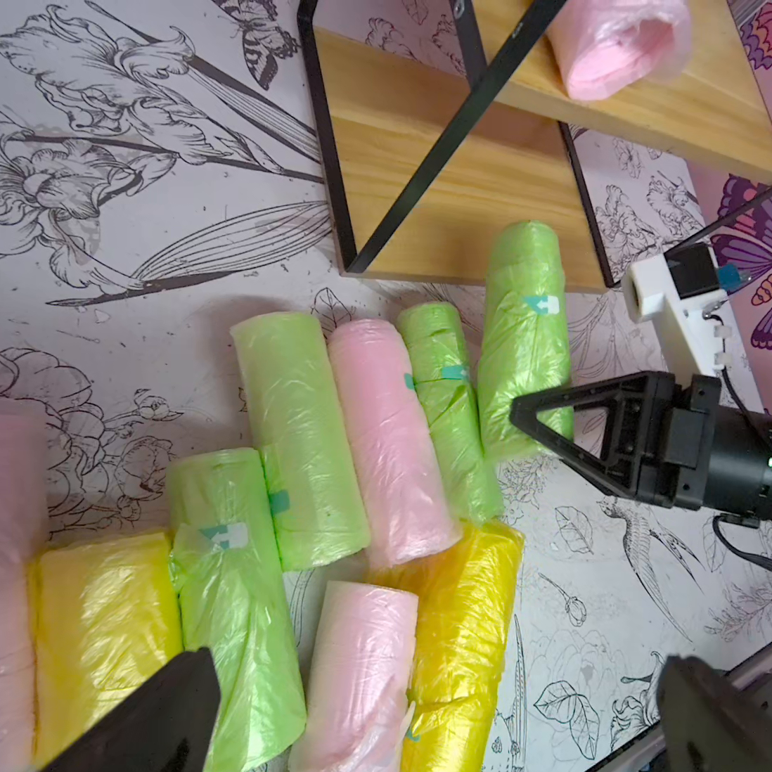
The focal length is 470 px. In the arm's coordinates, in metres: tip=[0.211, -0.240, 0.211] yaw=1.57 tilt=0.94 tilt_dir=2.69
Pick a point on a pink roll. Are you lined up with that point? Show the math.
Pink roll: at (414, 529)
Spot straight below the gripper: (269, 632)
Gap right in the picture ≈ 0.076 m
Gap up in the picture ≈ 0.050 m
Picture right, in the arm's axes = (cos(yaw), sin(yaw)) = (cos(1.57), sin(1.57)) = (0.001, 1.000)
Picture up, in the arm's axes = (-sin(yaw), cos(yaw)) = (-1.000, 0.001)
Move = gap right × picture right + gap up × picture up = 0.076 × (0.001, 1.000) + 0.050 × (-1.000, 0.001) = (-0.050, 0.076) m
New position = tip + move = (0.211, -0.240) + (-0.050, 0.076) = (0.161, -0.164) m
Distance to move = √((-0.050)² + 0.076²) = 0.091 m
Lined up (within 0.02 m)? 0.091 ≥ 0.02, so no
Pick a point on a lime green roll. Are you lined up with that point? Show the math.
Lime green roll: at (526, 353)
Spot straight below the gripper: (269, 632)
Gap right in the picture ≈ 0.128 m
Gap up in the picture ≈ 0.149 m
Picture right, in the arm's axes = (cos(yaw), sin(yaw)) = (cos(1.57), sin(1.57)) = (0.001, 1.000)
Picture up, in the arm's axes = (-sin(yaw), cos(yaw)) = (-1.000, 0.001)
Move = gap right × picture right + gap up × picture up = 0.128 × (0.001, 1.000) + 0.149 × (-1.000, 0.001) = (-0.149, 0.128) m
New position = tip + move = (0.211, -0.240) + (-0.149, 0.128) = (0.062, -0.112) m
Distance to move = √((-0.149)² + 0.128²) = 0.196 m
Lined up (within 0.02 m)? 0.196 ≥ 0.02, so no
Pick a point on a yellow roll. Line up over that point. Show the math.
Yellow roll: at (460, 581)
Spot straight below the gripper: (269, 632)
Gap right in the picture ≈ 0.108 m
Gap up in the picture ≈ 0.023 m
Picture right, in the arm's axes = (cos(yaw), sin(yaw)) = (cos(1.57), sin(1.57)) = (0.001, 1.000)
Picture up, in the arm's axes = (-sin(yaw), cos(yaw)) = (-1.000, 0.001)
Move = gap right × picture right + gap up × picture up = 0.108 × (0.001, 1.000) + 0.023 × (-1.000, 0.001) = (-0.023, 0.108) m
New position = tip + move = (0.211, -0.240) + (-0.023, 0.108) = (0.188, -0.132) m
Distance to move = √((-0.023)² + 0.108²) = 0.110 m
Lined up to begin with (within 0.02 m)? 0.110 ≥ 0.02, so no
